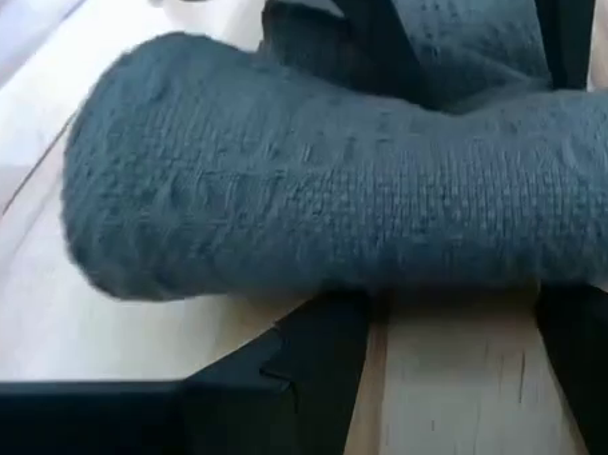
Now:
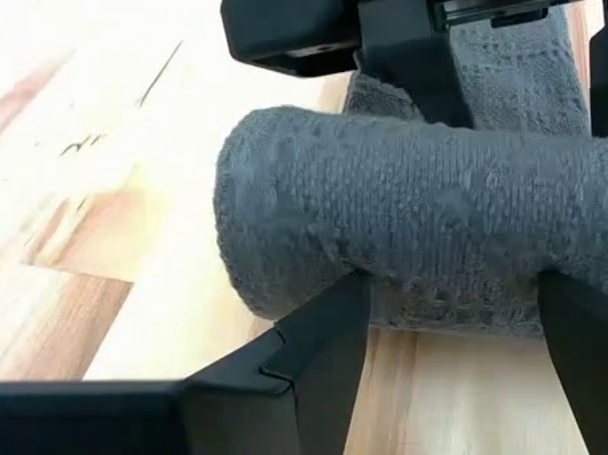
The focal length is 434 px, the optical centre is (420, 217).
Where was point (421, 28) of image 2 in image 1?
out of view
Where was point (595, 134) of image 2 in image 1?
moved
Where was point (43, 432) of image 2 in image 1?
on the gripper
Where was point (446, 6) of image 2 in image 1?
moved
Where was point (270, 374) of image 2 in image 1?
on the gripper
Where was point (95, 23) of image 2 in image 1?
out of view
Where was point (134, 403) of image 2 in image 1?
on the gripper
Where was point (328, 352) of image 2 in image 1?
on the gripper
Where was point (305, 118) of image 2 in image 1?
moved
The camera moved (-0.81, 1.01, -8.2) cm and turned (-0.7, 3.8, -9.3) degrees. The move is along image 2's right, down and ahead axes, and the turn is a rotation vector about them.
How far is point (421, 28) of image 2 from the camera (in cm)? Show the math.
In image 1: out of view, so can't triangulate
Estimated depth: about 12.9 cm
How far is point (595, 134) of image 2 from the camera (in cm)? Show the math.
In image 1: it moved, so can't triangulate
Estimated depth: about 15.4 cm
